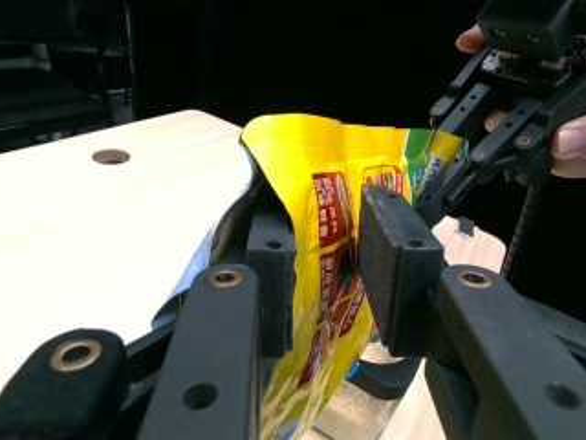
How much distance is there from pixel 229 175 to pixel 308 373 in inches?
19.21

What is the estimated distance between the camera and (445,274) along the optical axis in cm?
7.5

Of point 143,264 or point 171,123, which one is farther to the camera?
point 171,123

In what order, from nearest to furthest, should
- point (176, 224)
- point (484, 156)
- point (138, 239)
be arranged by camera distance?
point (484, 156) < point (138, 239) < point (176, 224)

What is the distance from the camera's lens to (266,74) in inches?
52.41

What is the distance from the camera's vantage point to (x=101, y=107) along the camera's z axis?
1268 millimetres

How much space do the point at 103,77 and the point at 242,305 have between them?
4.676 feet

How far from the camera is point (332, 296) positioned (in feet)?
0.36

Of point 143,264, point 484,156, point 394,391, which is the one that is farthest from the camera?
point 143,264

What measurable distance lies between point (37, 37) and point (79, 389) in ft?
4.25

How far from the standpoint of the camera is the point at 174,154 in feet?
1.96

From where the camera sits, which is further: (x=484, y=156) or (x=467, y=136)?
(x=467, y=136)

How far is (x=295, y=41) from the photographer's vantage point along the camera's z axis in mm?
1222

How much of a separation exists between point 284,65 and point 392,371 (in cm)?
119.9

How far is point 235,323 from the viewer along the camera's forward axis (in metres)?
0.06

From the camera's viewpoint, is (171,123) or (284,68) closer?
(171,123)

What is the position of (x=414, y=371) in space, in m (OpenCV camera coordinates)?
(0.074, 0.091, 0.238)

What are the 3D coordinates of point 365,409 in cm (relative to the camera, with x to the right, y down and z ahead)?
(4.6, 12.1, 25.1)

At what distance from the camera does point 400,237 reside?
0.08 meters

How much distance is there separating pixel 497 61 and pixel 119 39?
1.98m

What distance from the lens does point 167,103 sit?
158.7 cm

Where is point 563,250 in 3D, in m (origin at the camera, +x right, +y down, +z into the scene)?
(0.777, 0.087, 1.120)

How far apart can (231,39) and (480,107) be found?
1.30 metres
